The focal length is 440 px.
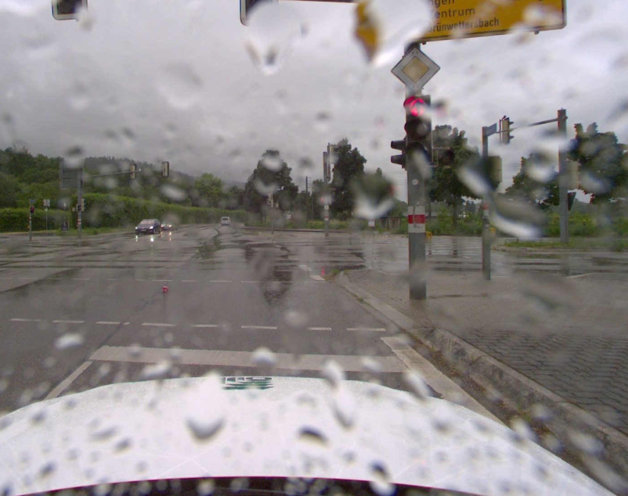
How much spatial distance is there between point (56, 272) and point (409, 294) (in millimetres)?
8957

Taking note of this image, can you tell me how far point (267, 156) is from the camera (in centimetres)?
5213

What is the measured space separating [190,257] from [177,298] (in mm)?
7954

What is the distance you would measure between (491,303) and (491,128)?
4.31 m

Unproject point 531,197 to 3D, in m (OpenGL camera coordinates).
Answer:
(24.10, 6.06, -55.75)

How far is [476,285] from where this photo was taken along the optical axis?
9.82 metres

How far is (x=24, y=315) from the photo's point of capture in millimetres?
6241

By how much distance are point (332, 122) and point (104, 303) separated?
5.20m

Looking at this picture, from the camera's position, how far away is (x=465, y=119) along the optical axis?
7971 millimetres

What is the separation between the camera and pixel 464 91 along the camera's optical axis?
793 centimetres

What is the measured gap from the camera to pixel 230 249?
62.1ft

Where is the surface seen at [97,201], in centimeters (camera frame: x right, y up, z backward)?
(-2416, 502, -4505)

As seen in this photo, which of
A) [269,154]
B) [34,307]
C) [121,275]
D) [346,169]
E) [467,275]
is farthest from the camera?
[269,154]

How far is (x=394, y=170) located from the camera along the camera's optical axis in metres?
8.09

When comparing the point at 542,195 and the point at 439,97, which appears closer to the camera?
the point at 439,97

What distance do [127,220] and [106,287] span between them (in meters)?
45.7

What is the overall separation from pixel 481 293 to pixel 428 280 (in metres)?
1.68

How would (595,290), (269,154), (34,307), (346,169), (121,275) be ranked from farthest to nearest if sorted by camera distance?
(269,154) → (346,169) → (121,275) → (595,290) → (34,307)

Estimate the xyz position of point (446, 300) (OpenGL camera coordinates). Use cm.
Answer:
(209, -83, -793)

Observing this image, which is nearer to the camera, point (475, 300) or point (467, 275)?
point (475, 300)

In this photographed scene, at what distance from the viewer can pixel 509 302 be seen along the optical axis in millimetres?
7901

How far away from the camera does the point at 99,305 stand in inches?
271
